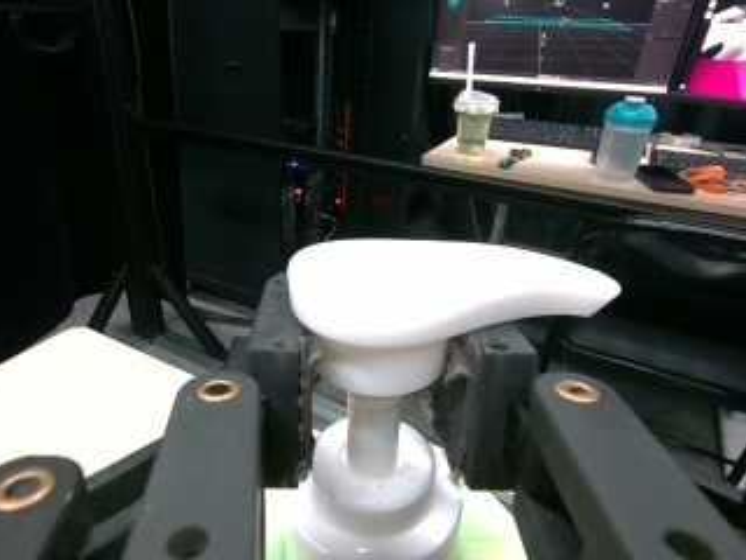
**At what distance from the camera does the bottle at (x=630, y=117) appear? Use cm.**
Somewhere near 95.4 cm.

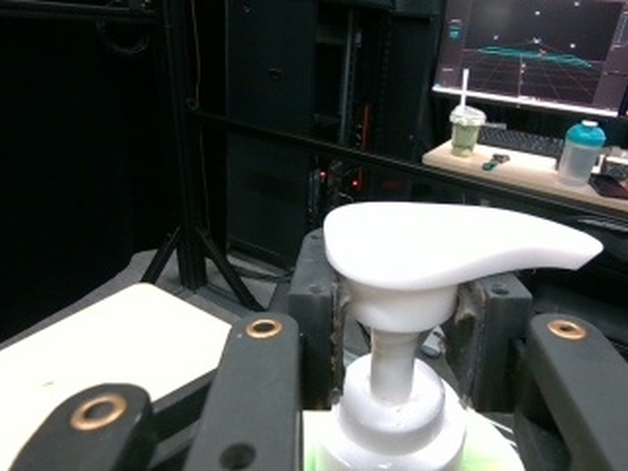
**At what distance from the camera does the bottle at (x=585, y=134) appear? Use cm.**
Somewhere near 103.0 cm.

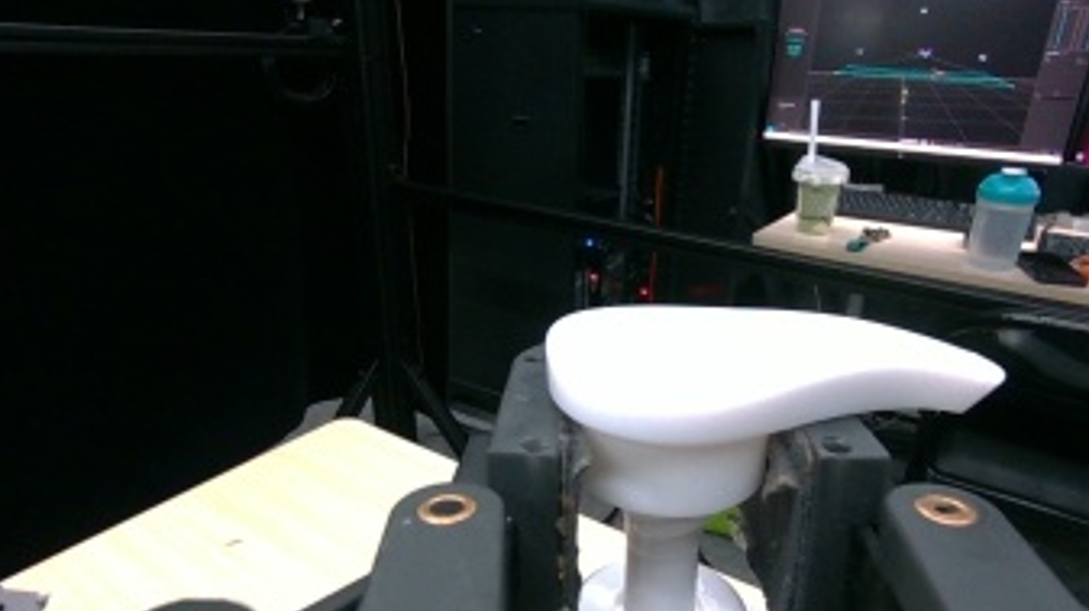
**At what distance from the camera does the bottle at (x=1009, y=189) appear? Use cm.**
Somewhere near 108.7 cm.

